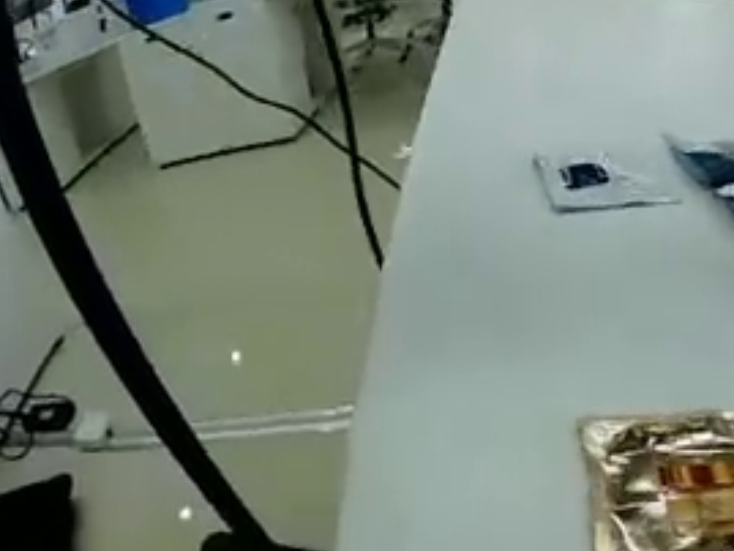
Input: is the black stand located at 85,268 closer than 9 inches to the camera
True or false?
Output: false
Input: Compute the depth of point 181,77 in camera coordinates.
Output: 93.4 inches
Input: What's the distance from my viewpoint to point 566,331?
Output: 7.2 inches
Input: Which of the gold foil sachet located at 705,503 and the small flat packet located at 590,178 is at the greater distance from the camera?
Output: the small flat packet
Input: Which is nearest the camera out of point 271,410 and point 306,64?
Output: point 271,410
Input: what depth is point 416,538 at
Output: 5.3 inches
